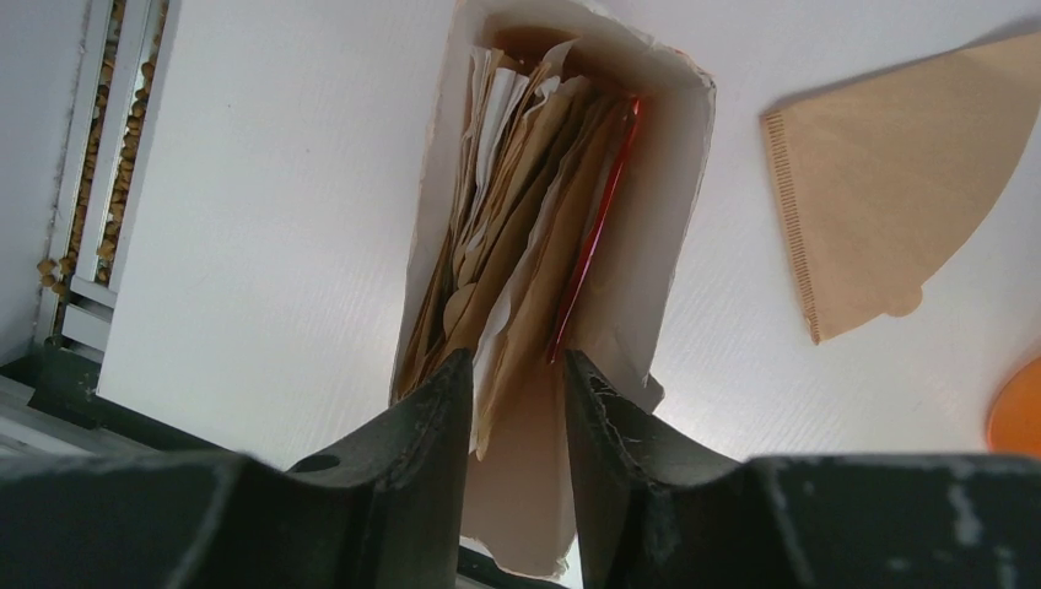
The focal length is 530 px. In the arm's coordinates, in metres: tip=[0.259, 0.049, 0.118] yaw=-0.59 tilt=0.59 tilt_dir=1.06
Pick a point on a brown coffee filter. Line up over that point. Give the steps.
Brown coffee filter: pixel (894, 152)
Spot straight below the gripper: (531, 267)
Offset right in the picture ≈ 0.160 m
Offset up in the picture ≈ 0.054 m
Picture right, in the arm's axes = (cos(yaw), sin(yaw)) = (cos(-0.59), sin(-0.59)) = (0.831, -0.556)
Picture up, in the arm's axes = (-sin(yaw), cos(yaw)) = (0.556, 0.831)
Move = offset right × picture right + offset up × picture up = 0.160 × (0.831, -0.556) + 0.054 × (0.556, 0.831) = (0.163, -0.044) m
Goal = tip + move = (0.259, 0.049) + (0.163, -0.044) = (0.422, 0.005) m
Distance to move = √(0.163² + (-0.044)²) = 0.169 m
Lined up already (within 0.02 m)? 0.169 ≥ 0.02, so no
